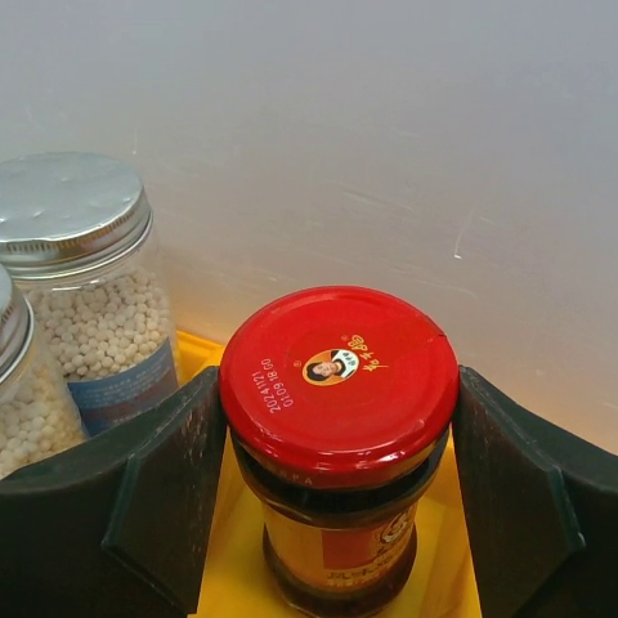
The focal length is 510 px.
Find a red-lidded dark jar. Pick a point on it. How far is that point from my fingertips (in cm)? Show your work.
Where the fingertips would meet: pixel (342, 379), depth ≈ 14.9 cm
Red-lidded dark jar: pixel (339, 376), depth ≈ 13.1 cm
Forward = object depth − fingertip depth = 13.1 − 14.9 = -1.8 cm
Right of the fingertips ≈ -0.1 cm
Down from the fingertips ≈ -0.3 cm
Distance = √(forward² + right² + down²) = √((-1.8)² + (-0.1)² + (-0.3)²) = 1.8 cm
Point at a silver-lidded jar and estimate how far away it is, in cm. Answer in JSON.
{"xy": [61, 218], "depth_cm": 14.9}
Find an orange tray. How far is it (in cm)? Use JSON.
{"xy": [238, 589], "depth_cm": 21.8}
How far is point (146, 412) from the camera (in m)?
0.10
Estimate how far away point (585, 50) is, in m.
0.15
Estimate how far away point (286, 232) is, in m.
0.23
